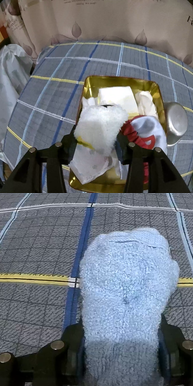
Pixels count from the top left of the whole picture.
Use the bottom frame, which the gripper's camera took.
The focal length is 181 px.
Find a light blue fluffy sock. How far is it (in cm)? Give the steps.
Location: (126, 282)
Edges: (81, 306), (161, 318)
Apparent size = √((161 − 81)² + (318 − 306)²) = 81 px
Actual size ≈ 4.4 cm
Distance = focal length × actual size / apparent size = 181 × 4.4 / 81 = 9.8 cm
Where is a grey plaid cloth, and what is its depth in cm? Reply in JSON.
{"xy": [6, 300], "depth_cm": 12.4}
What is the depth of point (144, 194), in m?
0.227
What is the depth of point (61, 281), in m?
0.139
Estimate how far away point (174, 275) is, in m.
0.108
